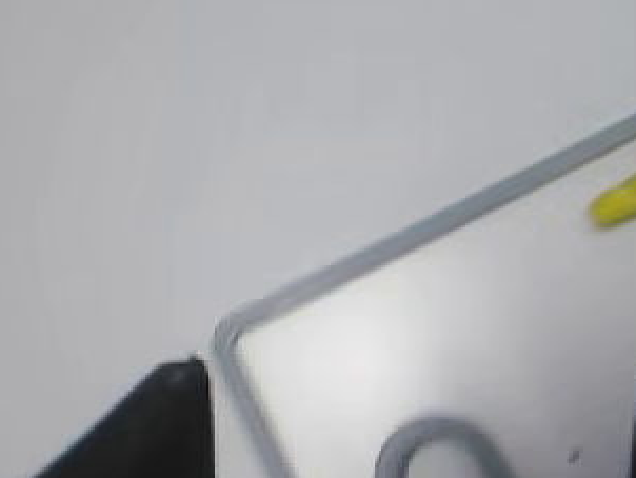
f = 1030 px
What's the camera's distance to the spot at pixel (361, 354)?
33 cm

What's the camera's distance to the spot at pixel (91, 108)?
37 cm

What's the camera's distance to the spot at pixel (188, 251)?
35 cm

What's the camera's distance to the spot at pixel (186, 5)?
37 cm

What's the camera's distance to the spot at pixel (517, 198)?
33 cm

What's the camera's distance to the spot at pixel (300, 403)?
33 cm

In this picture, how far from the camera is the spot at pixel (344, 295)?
33 cm

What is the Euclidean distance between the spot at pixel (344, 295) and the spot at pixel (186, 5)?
12 cm

